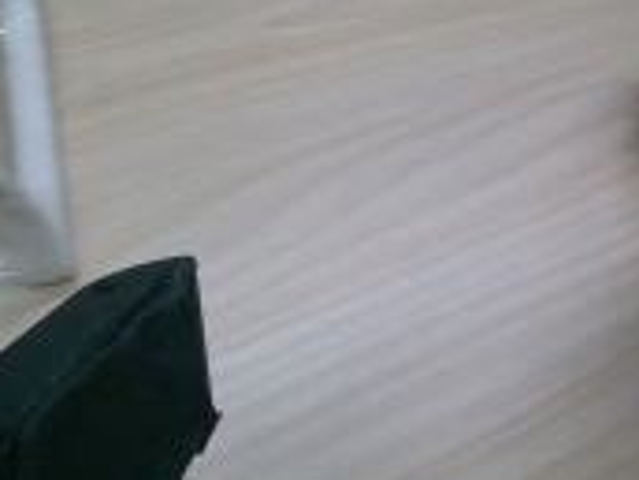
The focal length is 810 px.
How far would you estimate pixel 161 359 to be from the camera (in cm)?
8.7

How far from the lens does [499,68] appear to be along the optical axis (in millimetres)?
280

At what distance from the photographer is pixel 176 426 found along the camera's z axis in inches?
3.52

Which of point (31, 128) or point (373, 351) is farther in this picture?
point (31, 128)

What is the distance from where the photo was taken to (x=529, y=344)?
21.8cm

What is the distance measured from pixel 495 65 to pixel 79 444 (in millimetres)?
237

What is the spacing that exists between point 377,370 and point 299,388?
2.1 centimetres

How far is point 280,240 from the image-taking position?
23.6cm

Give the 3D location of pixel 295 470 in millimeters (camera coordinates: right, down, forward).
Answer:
(-5, 55, 197)

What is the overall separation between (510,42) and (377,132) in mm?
69

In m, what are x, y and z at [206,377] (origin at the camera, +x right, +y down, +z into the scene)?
(-0.012, 0.016, 0.096)

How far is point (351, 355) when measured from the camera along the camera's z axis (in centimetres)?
21.5

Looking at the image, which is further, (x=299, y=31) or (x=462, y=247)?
(x=299, y=31)

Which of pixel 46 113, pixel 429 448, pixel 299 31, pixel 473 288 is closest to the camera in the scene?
pixel 429 448

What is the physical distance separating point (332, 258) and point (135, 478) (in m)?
0.153

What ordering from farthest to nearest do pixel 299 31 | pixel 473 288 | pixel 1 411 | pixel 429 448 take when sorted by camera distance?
pixel 299 31 → pixel 473 288 → pixel 429 448 → pixel 1 411

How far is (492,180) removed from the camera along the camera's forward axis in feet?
0.823

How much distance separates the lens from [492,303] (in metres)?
0.225

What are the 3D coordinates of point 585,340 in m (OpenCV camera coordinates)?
(0.075, 0.028, 0.219)

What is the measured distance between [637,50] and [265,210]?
0.513 feet

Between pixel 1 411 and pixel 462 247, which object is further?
pixel 462 247

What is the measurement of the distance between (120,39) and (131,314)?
0.212 meters

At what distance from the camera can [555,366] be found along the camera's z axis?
21.4 centimetres
